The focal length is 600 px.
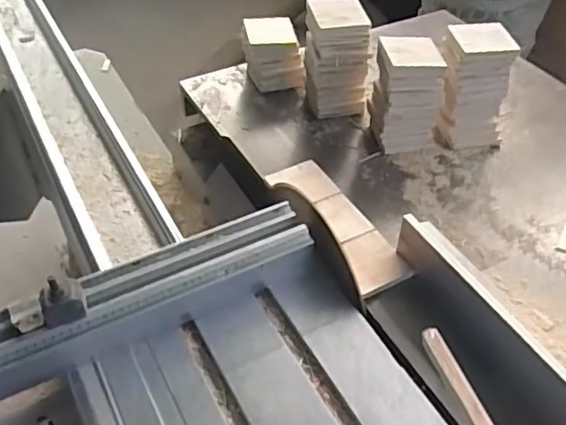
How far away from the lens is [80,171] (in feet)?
3.660

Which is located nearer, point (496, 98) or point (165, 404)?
point (165, 404)

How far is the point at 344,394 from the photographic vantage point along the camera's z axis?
27.17 inches

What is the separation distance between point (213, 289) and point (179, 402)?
162 mm

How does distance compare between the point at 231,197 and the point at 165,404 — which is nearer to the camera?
the point at 165,404

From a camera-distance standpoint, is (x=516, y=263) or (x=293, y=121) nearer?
(x=516, y=263)

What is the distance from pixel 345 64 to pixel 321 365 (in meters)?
0.533

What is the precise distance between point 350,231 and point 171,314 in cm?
27.3

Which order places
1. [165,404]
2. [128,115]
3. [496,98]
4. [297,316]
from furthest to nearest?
[128,115]
[496,98]
[297,316]
[165,404]

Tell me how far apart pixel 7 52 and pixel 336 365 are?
1.158 meters

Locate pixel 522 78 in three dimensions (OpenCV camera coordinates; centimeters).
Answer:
(47.1, -26.3, 117.1)

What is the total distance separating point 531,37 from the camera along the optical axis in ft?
7.087

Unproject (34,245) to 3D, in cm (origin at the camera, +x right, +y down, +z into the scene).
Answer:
(-79.9, 10.5, 191.7)

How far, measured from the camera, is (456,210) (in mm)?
910

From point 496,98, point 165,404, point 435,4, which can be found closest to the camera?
point 165,404

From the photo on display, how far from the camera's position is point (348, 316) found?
76.7cm

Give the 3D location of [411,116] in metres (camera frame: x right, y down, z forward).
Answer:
(0.209, -0.157, 0.970)

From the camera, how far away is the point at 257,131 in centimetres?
107.1

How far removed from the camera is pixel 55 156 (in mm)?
1126

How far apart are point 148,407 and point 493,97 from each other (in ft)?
2.356

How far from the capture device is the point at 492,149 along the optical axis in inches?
39.66

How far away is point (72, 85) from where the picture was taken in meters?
1.330

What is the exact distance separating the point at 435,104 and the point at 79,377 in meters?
0.670
